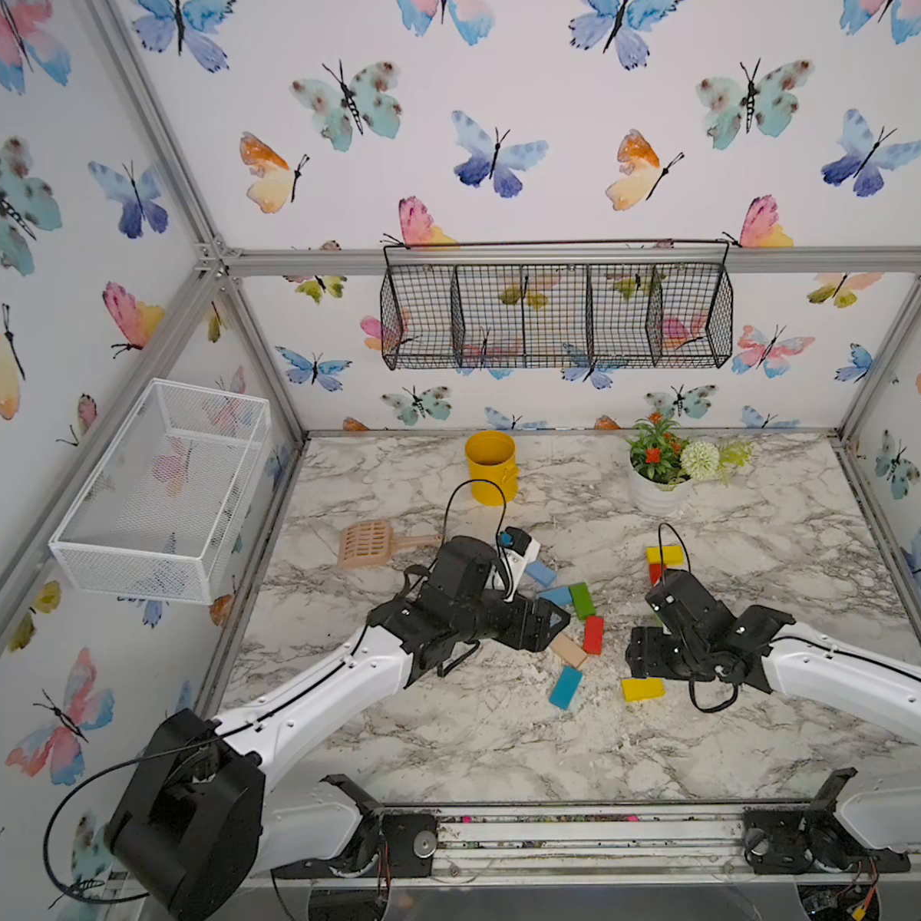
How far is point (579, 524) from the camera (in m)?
1.090
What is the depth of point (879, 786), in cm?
60.4
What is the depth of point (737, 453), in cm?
100.7
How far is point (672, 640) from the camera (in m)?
0.749
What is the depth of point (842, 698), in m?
0.532
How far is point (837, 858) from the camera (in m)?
0.657
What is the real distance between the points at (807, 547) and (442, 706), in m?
0.698
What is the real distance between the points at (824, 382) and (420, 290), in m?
0.817
